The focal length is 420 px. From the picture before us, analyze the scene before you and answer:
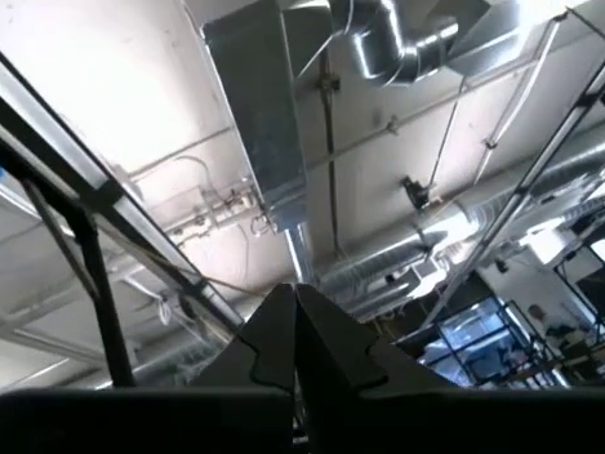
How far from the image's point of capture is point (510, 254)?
6586 mm

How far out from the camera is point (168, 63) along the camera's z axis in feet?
7.224

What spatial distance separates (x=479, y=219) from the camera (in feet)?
17.562

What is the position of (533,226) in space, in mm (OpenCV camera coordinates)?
(3018, -8, 5838)

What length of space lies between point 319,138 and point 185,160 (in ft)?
3.563

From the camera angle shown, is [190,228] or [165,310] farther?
[165,310]

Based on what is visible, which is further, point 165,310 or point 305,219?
point 165,310

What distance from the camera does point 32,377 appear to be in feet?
13.793

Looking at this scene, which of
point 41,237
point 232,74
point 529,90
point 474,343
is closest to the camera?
point 232,74

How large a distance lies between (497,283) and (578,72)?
3354mm

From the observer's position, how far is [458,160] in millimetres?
4588

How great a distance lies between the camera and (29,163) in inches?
31.02

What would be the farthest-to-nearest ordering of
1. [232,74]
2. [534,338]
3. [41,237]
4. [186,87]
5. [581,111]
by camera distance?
[534,338] → [581,111] → [41,237] → [186,87] → [232,74]

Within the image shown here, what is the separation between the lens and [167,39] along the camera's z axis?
208.7 cm

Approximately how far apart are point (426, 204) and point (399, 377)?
5.062m

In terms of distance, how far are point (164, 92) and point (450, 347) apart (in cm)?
597.6

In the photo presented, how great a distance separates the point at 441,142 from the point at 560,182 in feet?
6.478

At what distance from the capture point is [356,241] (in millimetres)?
5094

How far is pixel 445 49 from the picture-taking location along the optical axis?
253.0 centimetres

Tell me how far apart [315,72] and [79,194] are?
1788 mm

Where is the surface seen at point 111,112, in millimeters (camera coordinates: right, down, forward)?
(-1071, -641, 2261)

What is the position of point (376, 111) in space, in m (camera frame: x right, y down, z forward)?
(0.574, -0.917, 3.418)

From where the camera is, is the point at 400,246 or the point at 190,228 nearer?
the point at 190,228
